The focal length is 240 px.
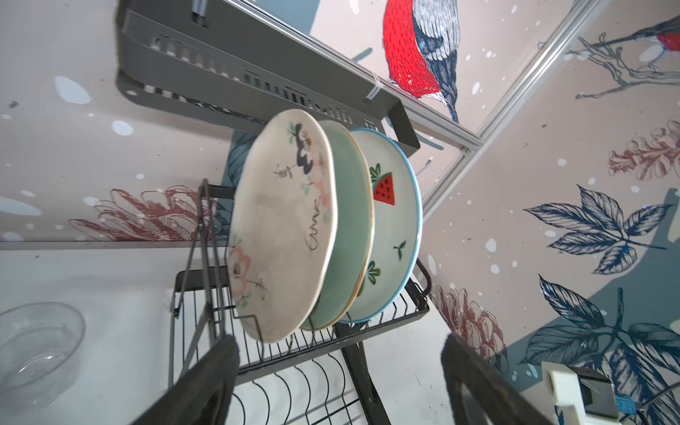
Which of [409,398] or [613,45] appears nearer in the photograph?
[409,398]

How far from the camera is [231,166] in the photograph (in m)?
0.48

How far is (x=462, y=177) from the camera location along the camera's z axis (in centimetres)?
76.3

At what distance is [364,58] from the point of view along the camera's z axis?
449mm

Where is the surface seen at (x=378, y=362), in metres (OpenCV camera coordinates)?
(0.084, 0.306, 0.506)

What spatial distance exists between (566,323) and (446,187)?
42.9cm

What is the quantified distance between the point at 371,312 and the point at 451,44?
0.54 m

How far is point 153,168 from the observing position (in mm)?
415

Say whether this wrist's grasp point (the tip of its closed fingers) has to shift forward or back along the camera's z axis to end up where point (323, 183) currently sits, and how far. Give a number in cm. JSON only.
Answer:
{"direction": "forward", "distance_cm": 8.4}

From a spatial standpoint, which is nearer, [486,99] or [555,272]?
[555,272]

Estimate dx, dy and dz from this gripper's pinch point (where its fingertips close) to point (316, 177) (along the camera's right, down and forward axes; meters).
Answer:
(-0.017, -0.073, 0.100)

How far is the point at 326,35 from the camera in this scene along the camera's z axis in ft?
1.31

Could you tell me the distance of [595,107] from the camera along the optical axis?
1.735 feet

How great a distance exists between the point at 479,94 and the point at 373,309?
631 mm

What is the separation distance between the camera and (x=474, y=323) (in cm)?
70.6

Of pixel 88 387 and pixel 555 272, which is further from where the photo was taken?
pixel 555 272

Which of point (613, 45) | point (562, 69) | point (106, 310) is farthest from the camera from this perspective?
point (562, 69)

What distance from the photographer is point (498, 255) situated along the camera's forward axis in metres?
0.66

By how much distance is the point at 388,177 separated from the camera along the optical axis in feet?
0.80

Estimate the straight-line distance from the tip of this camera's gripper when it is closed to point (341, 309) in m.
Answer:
0.10

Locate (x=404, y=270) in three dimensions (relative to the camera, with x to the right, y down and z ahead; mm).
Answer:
(59, 53, 215)

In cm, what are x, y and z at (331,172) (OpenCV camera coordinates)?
(-0.5, -2.2, 16.4)

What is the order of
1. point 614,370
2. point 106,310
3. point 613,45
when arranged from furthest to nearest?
point 613,45 → point 614,370 → point 106,310

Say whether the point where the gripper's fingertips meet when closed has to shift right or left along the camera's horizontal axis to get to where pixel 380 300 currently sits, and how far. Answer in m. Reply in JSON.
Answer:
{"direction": "right", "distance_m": 0.041}

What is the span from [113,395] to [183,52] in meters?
0.41

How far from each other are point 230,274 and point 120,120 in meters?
0.29

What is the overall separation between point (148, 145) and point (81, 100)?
8.7 cm
